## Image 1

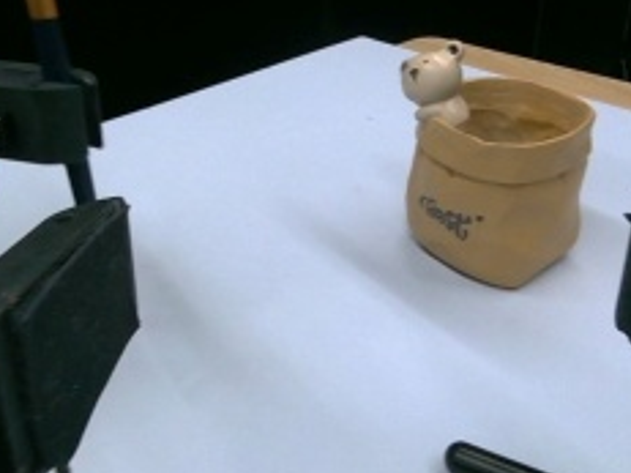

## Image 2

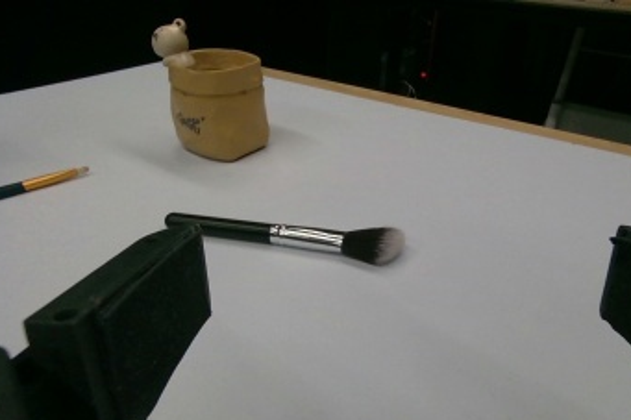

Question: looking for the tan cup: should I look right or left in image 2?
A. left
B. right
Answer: A

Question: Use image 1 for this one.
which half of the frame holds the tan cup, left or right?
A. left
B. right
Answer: B

